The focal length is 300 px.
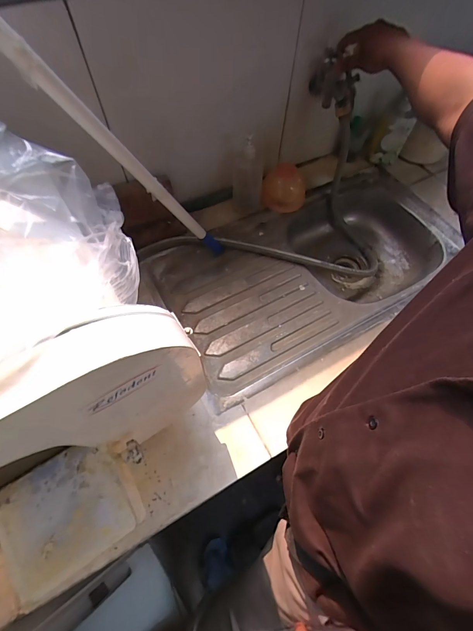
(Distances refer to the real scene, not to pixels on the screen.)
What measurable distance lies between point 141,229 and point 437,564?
2.314ft

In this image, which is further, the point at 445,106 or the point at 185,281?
the point at 185,281

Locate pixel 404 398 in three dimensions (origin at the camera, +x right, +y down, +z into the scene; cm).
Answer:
(15.5, 7.6, 27.7)

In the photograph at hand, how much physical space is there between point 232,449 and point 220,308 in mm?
281

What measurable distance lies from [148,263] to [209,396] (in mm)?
337

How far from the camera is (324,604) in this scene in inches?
16.50

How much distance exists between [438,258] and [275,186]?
447 mm

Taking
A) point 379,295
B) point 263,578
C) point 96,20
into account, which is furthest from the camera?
point 379,295

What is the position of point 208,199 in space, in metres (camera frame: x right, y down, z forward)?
(-0.075, -0.306, 0.790)

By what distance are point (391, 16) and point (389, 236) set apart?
47.9 centimetres

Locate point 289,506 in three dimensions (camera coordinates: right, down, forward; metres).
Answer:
(0.073, 0.264, 0.414)

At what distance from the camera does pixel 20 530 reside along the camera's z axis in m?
0.32

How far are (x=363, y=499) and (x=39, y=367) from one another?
1.028 ft

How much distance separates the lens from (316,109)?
733 mm

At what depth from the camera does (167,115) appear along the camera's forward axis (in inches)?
22.51

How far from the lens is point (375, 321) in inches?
24.94

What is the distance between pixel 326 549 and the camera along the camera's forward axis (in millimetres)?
371

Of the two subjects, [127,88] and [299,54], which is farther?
[299,54]

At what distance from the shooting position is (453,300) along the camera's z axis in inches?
10.61

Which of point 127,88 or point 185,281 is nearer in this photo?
point 127,88

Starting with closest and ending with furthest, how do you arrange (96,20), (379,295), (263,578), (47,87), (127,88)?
(47,87) < (96,20) < (127,88) < (263,578) < (379,295)

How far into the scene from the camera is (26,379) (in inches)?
7.68

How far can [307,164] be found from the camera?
2.818 ft
